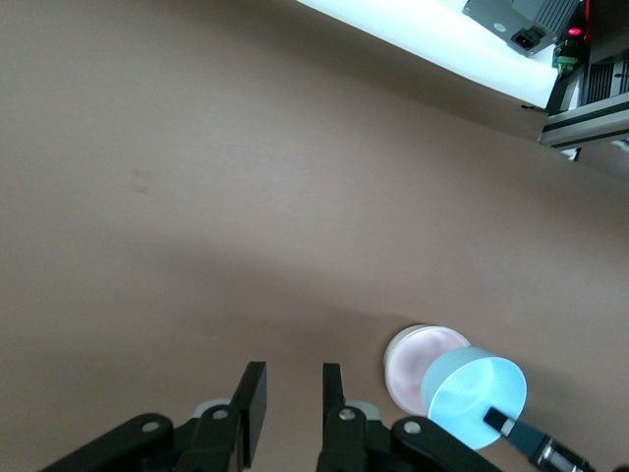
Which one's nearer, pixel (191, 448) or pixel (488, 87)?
pixel (191, 448)
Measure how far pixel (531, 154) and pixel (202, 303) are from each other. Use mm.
~497 mm
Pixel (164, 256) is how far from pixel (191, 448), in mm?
~425 mm
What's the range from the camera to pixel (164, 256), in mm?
~486 mm
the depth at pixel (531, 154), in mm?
~534 mm
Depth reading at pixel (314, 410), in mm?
~530 mm
